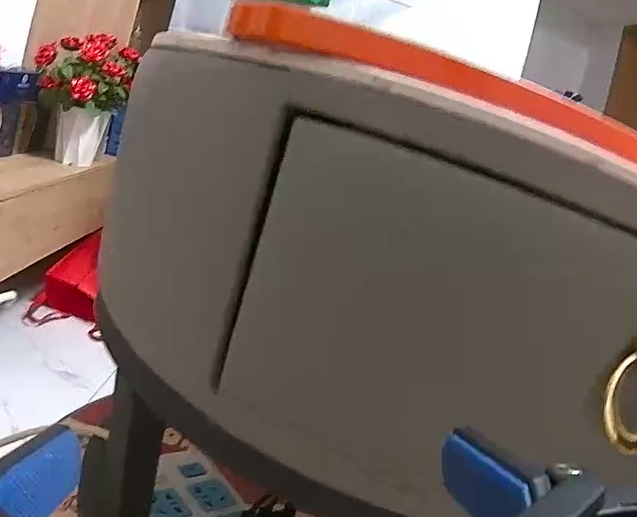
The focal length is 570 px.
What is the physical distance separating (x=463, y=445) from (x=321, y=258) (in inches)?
4.08

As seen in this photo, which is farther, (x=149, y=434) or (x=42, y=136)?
(x=42, y=136)

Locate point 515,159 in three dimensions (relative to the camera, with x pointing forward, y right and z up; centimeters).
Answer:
(18.7, 6.8, 3.4)

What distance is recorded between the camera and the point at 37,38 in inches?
67.18

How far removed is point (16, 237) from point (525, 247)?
1404 mm

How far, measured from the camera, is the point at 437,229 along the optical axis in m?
0.20

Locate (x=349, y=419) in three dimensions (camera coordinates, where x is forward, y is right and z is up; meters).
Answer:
(0.220, 0.013, -0.063)

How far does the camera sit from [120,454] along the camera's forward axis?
305 mm

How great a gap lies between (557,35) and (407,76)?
460.3cm

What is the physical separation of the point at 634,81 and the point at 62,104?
4151mm

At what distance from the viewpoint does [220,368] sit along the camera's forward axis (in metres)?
0.24

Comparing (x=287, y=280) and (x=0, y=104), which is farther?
(x=0, y=104)

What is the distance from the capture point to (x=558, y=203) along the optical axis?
18.8 cm

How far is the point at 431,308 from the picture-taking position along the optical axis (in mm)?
204

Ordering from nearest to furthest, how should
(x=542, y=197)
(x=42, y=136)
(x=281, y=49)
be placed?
(x=542, y=197) → (x=281, y=49) → (x=42, y=136)

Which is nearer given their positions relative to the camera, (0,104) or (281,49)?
(281,49)

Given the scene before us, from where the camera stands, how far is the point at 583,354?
19.6 cm

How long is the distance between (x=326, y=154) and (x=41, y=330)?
1.55 m

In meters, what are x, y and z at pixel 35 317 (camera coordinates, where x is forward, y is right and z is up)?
(1.554, -0.846, -0.170)

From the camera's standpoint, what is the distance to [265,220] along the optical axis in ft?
0.74

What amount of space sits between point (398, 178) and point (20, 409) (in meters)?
1.25

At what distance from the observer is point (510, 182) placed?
19.1 cm

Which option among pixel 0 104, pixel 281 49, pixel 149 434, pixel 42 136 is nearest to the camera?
pixel 281 49
